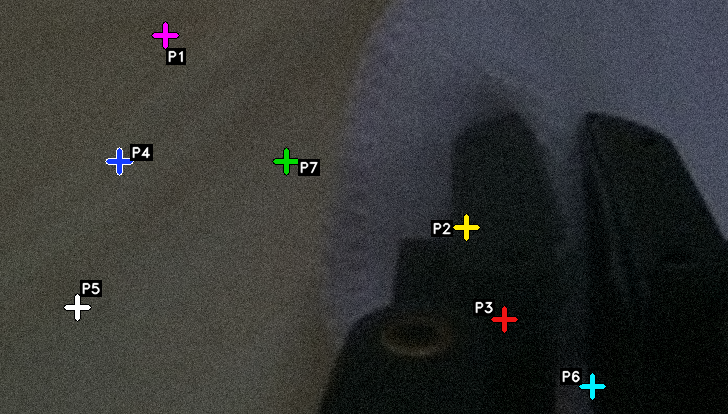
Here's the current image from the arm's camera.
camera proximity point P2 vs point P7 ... point P2
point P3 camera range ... 7.8 cm
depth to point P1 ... 15.5 cm
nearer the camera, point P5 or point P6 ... point P6
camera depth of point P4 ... 14.3 cm
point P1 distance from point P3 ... 9.7 cm
